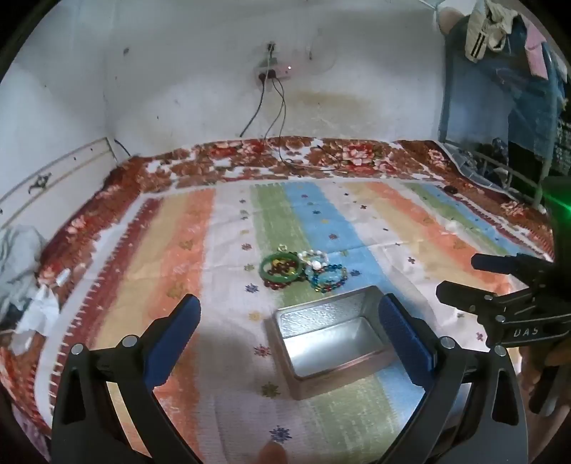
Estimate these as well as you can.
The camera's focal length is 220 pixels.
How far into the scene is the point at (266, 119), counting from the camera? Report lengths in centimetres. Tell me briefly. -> 103.0 cm.
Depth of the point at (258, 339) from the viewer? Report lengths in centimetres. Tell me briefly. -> I'd estimate 26.9 cm.
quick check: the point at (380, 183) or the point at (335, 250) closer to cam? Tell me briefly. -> Closer: the point at (335, 250)
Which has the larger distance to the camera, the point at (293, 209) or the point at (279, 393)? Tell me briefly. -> The point at (293, 209) lies farther out.
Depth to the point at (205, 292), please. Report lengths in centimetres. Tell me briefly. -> It's 33.6 cm away.
